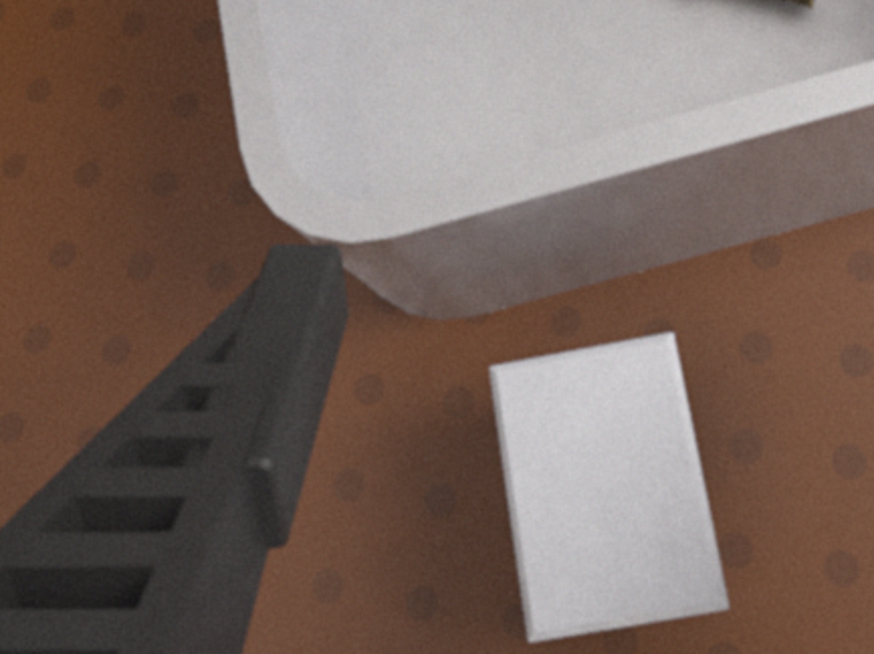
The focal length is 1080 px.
- Up or down from the gripper's aim in the wrist cam: how far to the block? (Unit: millimetres)
= down 25
- Which way is the point at (332, 390), left or right of the gripper jaws?
= left
- What left-right shift would put the TCP in line with the block? (Unit: millimetres)
= left 3
